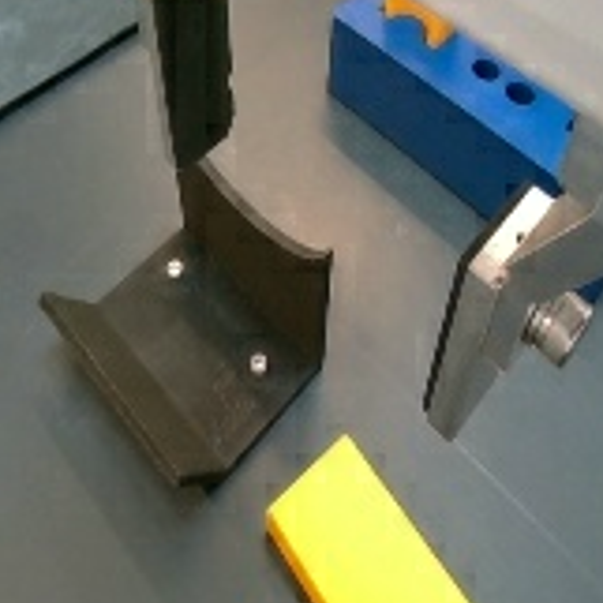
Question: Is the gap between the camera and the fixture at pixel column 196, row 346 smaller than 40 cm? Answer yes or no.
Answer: yes

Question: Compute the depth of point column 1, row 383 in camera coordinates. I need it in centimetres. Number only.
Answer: 33.2

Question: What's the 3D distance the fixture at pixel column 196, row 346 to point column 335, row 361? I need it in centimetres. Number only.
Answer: 8.2

